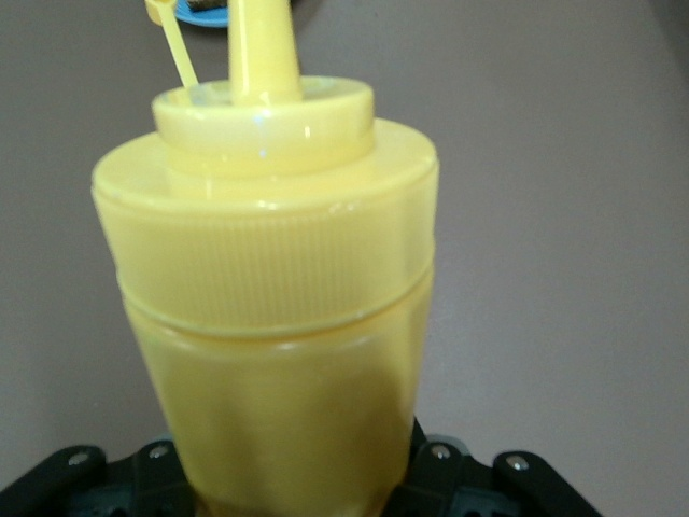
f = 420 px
the point at column 593, row 488 distance from lens: 322mm
lens-to-point at column 558, row 150 distance: 371mm
3D distance between the point at column 593, row 488 and the point at column 319, row 239: 371mm
camera distance the point at column 507, row 153 minus the point at column 319, row 239: 309mm
front-most of the point at column 294, row 167, the point at column 94, row 144: the point at column 294, row 167
